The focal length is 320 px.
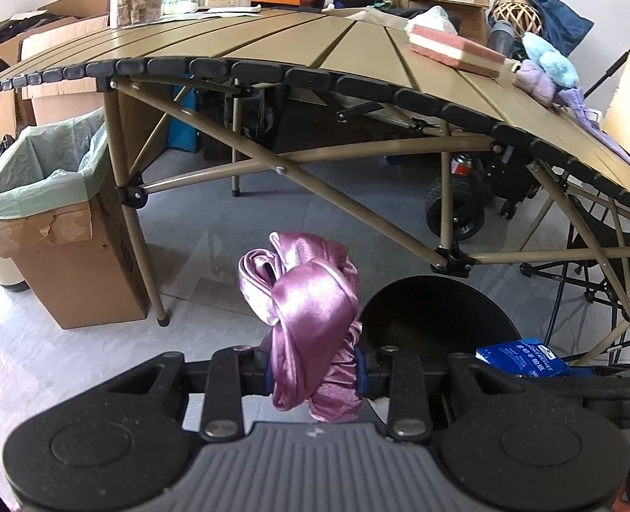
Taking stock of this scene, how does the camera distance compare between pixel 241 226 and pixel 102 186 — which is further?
pixel 241 226

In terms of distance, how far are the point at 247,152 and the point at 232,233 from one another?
50.1 cm

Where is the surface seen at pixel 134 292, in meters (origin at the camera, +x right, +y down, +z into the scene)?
(-0.318, 0.064, 0.502)

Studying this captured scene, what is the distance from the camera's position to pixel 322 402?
11.7 cm

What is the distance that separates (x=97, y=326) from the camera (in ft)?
1.727

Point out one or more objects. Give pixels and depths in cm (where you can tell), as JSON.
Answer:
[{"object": "table leg", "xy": [136, 243], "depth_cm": 40.6}, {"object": "pink satin cloth", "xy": [306, 308]}, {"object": "bin", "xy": [435, 316], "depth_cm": 40.3}]

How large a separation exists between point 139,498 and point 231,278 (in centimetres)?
64.8

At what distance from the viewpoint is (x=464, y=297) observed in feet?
1.209

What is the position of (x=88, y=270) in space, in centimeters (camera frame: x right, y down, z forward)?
(-36.3, 2.4, 42.6)

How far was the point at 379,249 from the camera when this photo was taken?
31.08 inches

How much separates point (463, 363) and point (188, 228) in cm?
75.7

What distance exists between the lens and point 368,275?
726mm

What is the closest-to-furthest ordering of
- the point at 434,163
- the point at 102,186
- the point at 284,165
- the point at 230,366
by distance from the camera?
the point at 230,366
the point at 284,165
the point at 102,186
the point at 434,163

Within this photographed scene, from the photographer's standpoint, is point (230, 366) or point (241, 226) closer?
point (230, 366)

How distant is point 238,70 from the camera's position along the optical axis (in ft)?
0.512

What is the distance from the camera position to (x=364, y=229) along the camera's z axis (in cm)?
83.3

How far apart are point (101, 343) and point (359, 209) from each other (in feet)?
1.767

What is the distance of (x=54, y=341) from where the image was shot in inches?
18.84
